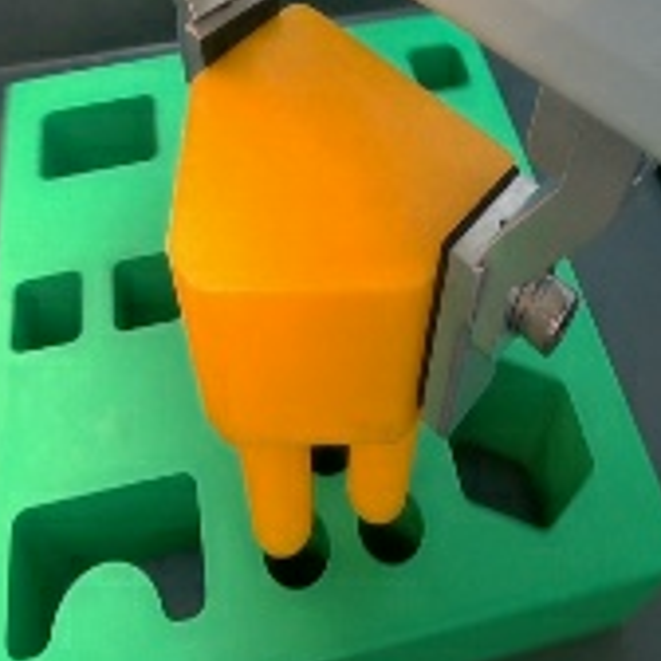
The spot at pixel (560,592) is how far from the camera?
a. 28 cm
b. 19 cm
=> b
What's the depth to the spot at pixel (261,360)?
a. 11 cm
b. 51 cm
c. 24 cm
=> a
Does the spot at pixel (131,171) or the spot at pixel (238,478) sit farther from the camera?
a. the spot at pixel (238,478)
b. the spot at pixel (131,171)
=> b
Going by depth from the camera, is the spot at pixel (596,175) the nearer one relative to the spot at pixel (391,497)?
a. Yes
b. No
=> a
Distance of the spot at pixel (596,241) from the lens?
a. 100 cm
b. 173 cm
c. 33 cm
d. 57 cm
=> c
